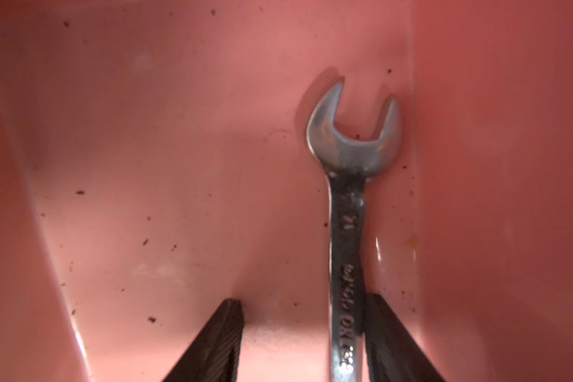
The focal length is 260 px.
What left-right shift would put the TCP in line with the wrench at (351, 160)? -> Should be 0.013 m right.
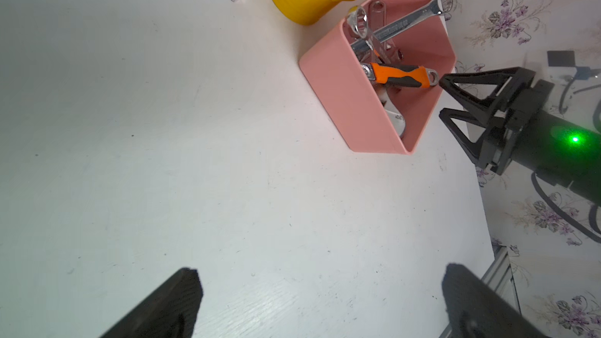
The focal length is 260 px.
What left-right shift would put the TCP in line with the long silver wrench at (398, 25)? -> Should be 0.106 m right.
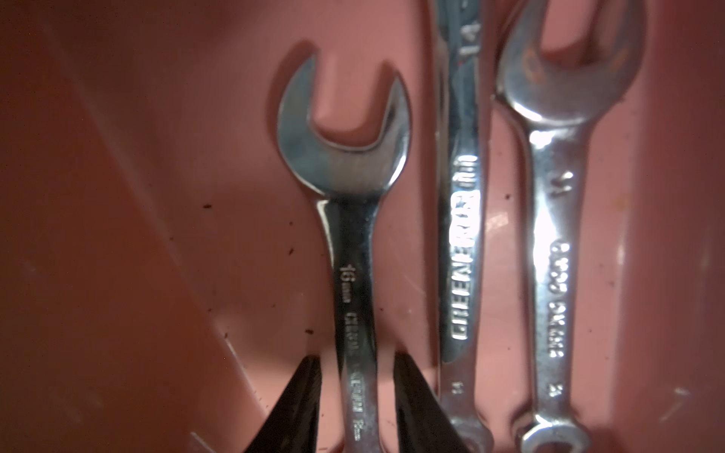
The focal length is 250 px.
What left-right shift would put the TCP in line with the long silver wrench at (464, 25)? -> Should be 0.021 m right.
